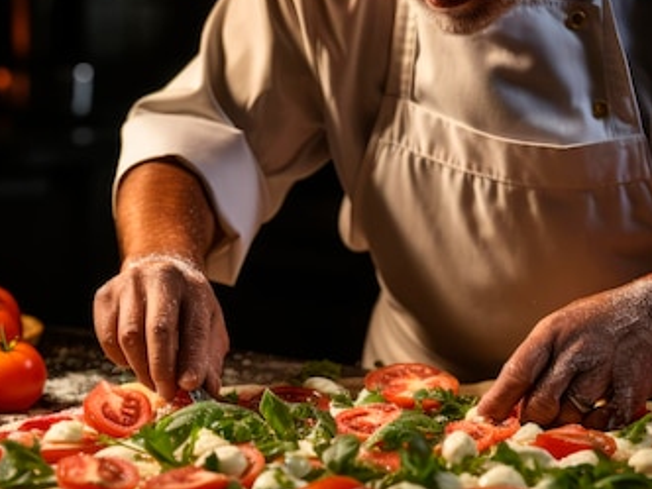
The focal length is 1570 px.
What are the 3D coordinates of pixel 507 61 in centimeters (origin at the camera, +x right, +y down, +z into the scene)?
(28, -28, 244)

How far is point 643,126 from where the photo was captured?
242cm

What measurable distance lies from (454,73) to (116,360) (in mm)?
728

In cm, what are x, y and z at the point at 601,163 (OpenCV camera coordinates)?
(42, -12, 240)

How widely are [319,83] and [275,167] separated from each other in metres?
0.17

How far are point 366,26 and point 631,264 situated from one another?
574mm

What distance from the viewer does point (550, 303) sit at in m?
2.48

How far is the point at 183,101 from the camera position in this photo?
103 inches

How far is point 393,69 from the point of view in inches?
101

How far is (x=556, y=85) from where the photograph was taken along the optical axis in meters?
2.42

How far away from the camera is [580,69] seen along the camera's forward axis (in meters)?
2.42

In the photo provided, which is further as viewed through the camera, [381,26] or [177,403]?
[381,26]

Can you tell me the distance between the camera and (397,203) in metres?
2.55

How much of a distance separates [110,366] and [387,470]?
0.81 metres

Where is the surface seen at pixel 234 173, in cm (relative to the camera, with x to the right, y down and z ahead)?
(-15, -11, 254)

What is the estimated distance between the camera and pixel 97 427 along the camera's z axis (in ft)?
6.67

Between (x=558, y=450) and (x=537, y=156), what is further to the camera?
(x=537, y=156)

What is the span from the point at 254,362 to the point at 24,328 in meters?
0.40

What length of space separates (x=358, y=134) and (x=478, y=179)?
258 mm

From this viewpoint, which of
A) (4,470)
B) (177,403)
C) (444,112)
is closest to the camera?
(4,470)

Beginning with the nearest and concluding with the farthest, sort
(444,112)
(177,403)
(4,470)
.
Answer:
(4,470), (177,403), (444,112)

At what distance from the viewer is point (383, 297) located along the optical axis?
283 cm
